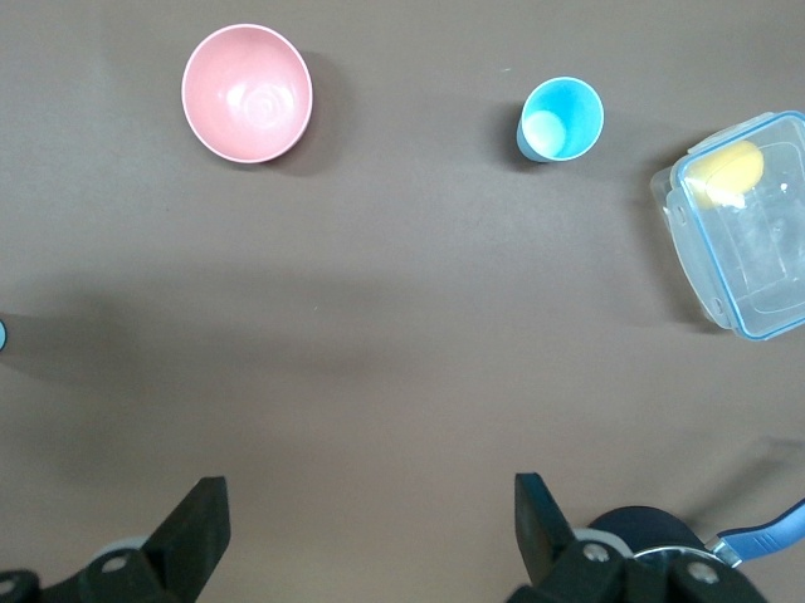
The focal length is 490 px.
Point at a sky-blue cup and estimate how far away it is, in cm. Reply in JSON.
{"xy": [560, 126], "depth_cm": 52.4}
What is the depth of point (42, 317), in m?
0.584
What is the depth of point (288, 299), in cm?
56.9
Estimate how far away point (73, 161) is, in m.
0.554
